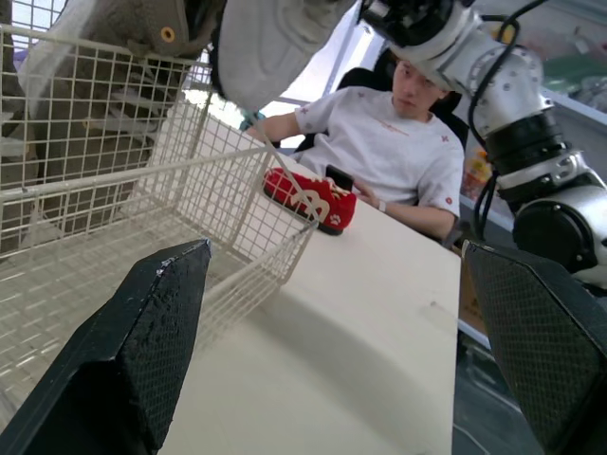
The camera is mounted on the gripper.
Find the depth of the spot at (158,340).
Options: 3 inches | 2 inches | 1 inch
3 inches
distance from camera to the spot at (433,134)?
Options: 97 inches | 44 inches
44 inches
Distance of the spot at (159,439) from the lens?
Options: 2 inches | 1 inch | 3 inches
3 inches
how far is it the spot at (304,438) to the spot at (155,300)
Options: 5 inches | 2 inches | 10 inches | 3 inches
10 inches
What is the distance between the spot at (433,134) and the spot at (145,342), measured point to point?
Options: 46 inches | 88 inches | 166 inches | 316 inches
46 inches
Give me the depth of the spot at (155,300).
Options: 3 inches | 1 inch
3 inches
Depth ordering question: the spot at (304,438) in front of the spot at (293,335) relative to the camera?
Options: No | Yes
Yes
